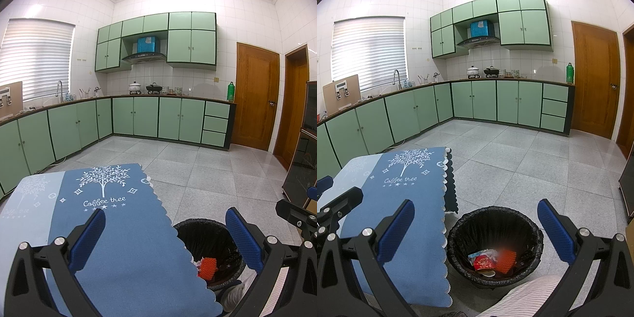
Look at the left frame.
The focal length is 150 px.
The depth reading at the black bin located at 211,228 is 58.2 cm.
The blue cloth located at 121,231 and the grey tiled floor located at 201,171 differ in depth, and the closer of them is the blue cloth.
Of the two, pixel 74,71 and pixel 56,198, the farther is pixel 74,71.
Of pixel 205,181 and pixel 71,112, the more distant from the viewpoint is pixel 71,112.
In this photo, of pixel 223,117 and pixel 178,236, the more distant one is pixel 223,117.
